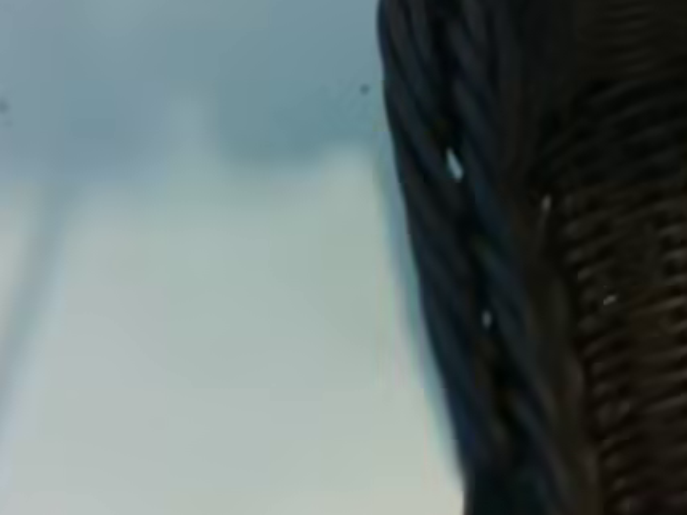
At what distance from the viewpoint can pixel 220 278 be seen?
0.215m

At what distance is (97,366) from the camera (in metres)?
0.219

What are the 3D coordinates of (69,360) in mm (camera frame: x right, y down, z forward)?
(-71, 26, 220)

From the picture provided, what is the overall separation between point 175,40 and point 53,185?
0.159 feet

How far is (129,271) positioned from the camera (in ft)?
0.709

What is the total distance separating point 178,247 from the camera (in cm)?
21.5

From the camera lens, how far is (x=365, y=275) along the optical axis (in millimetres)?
211

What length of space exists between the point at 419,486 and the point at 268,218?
0.080 meters

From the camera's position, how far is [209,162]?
8.32 inches

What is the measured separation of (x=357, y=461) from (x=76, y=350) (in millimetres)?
78

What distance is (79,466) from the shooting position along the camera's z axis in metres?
0.223

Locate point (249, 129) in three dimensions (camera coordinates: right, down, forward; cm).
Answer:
(-2.4, -3.2, 20.9)

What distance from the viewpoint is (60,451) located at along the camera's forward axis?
223mm

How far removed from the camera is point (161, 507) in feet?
0.732

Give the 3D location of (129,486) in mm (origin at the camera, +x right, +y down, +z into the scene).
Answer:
(-56, 60, 223)

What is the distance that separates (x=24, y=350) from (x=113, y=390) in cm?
2.5

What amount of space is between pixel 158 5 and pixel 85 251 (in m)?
0.065
